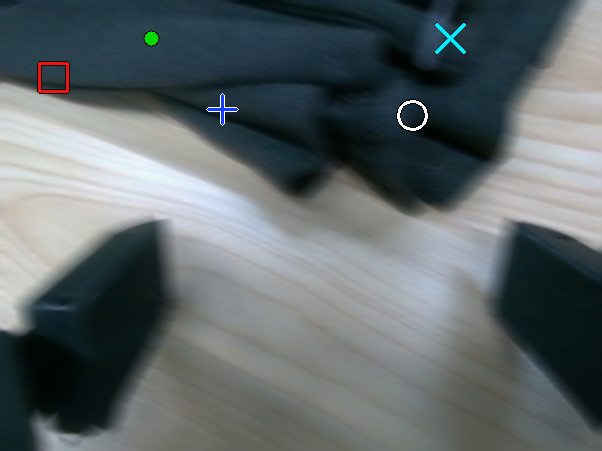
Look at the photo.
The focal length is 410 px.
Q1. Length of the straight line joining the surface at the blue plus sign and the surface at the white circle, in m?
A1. 0.049

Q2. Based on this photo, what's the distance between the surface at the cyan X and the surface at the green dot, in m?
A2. 0.077

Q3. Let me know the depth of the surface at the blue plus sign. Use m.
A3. 0.109

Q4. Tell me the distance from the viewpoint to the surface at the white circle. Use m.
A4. 0.099

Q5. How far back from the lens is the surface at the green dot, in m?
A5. 0.107

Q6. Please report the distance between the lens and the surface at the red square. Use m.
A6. 0.120

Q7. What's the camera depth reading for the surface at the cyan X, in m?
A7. 0.101

